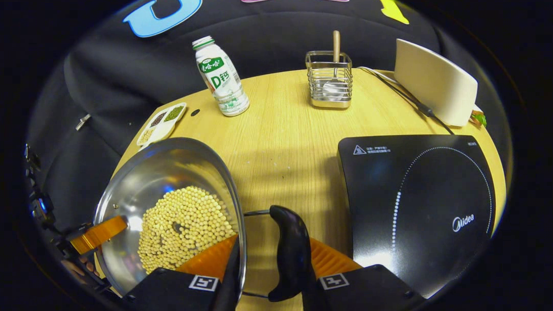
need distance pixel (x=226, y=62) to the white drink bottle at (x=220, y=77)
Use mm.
37
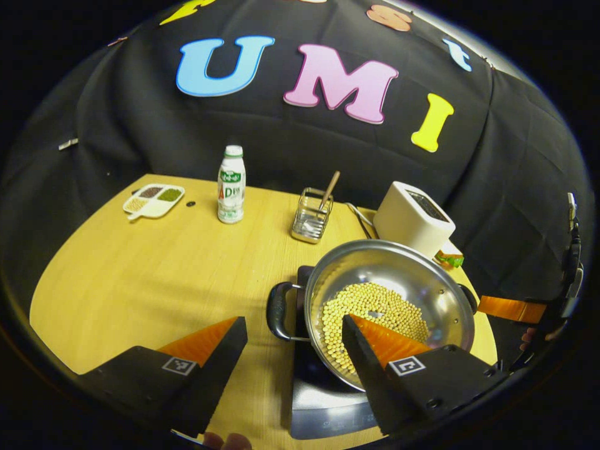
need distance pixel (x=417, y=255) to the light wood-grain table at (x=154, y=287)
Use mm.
466
